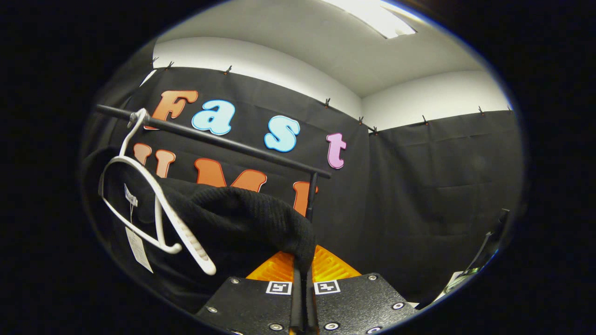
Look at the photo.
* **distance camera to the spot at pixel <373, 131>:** 1.33 m
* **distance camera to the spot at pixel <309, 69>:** 1.87 m
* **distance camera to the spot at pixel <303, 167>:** 0.34 m
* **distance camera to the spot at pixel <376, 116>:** 2.11 m
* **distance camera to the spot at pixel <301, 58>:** 1.80 m
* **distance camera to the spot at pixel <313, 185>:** 0.36 m
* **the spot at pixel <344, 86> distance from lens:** 2.29 m
